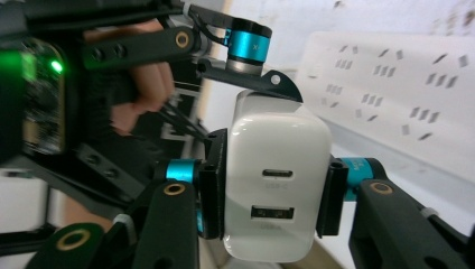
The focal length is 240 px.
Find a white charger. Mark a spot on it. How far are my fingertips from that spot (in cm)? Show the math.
Where the fingertips would meet: pixel (256, 148), depth: about 11.2 cm
White charger: pixel (277, 191), depth: about 7.8 cm
Ahead = object depth - fingertip depth = 7.8 - 11.2 = -3.4 cm
Right of the fingertips: about 0.4 cm
Down from the fingertips: about 1.2 cm
Straight-line distance = sqrt(ahead^2 + right^2 + down^2) = sqrt((-3.4)^2 + 0.4^2 + 1.2^2) = 3.6 cm
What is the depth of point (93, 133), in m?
0.12
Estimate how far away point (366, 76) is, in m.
0.21
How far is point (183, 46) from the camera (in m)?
0.10
